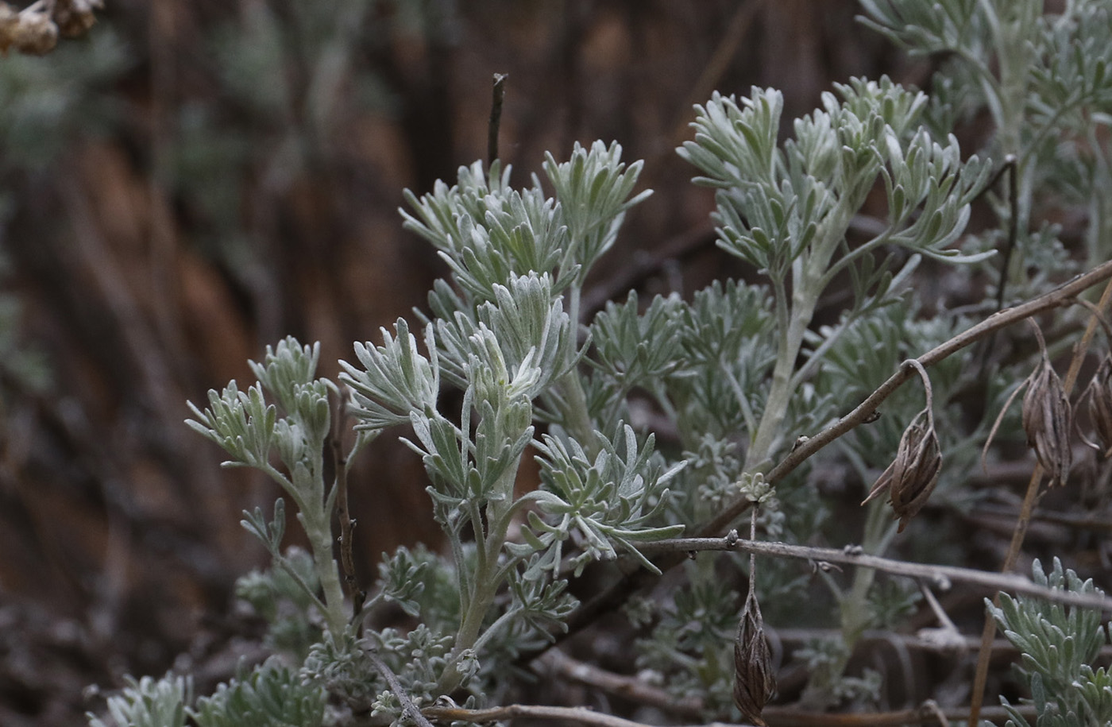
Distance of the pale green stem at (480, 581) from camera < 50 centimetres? Yep.
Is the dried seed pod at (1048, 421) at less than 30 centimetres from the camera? Yep.
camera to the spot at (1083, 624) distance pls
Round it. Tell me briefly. I'd say 20 centimetres.
